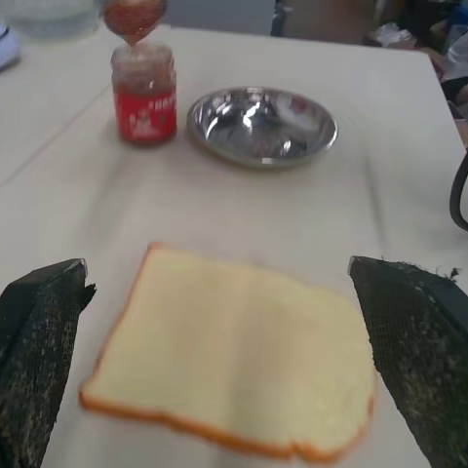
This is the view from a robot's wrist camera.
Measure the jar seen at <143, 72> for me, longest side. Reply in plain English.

At its longest, the jar seen at <143, 72> measures roughly 8.5cm.

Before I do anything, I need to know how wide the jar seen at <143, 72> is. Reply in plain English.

The jar seen at <143, 72> measures 5.3cm across.

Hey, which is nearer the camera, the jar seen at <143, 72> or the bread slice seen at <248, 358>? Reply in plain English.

Between the jar seen at <143, 72> and the bread slice seen at <248, 358>, the one closer to the camera is the bread slice.

